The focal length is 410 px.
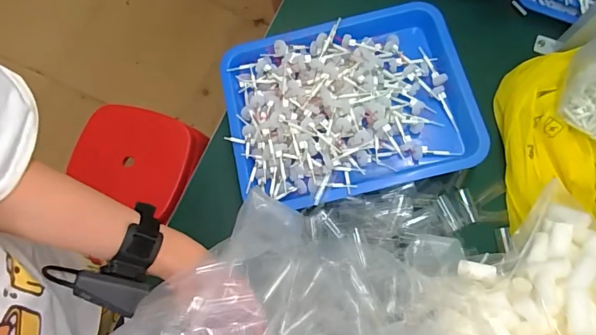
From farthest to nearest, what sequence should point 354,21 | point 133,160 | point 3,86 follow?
point 133,160 → point 354,21 → point 3,86

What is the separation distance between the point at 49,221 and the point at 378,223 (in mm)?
360

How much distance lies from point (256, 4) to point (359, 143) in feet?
3.799

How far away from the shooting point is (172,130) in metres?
0.987

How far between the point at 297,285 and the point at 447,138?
29.3cm

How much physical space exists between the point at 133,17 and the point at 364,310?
1583 millimetres

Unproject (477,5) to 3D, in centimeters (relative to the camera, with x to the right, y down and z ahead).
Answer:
(31.3, -28.2, 71.9)

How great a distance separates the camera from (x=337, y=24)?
0.599m

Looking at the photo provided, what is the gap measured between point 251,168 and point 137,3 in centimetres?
140.1

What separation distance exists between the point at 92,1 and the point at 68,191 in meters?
1.607

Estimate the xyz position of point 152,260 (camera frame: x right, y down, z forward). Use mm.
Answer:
(-147, 95, 421)

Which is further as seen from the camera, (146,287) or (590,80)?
(590,80)

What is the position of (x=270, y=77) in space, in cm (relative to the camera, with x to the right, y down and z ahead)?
(-4.0, -13.1, 60.7)

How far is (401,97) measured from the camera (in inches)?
23.37

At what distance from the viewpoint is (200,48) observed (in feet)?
5.047

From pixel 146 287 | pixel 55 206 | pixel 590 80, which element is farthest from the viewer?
pixel 590 80

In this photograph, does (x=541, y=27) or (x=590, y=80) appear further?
(x=541, y=27)

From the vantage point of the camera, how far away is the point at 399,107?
1.850ft

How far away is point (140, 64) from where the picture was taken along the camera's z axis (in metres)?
1.541

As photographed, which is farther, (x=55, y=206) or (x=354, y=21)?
(x=354, y=21)

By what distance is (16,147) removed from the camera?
33.3 centimetres

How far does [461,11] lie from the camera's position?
2.432 feet

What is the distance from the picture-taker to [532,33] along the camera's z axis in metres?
0.698
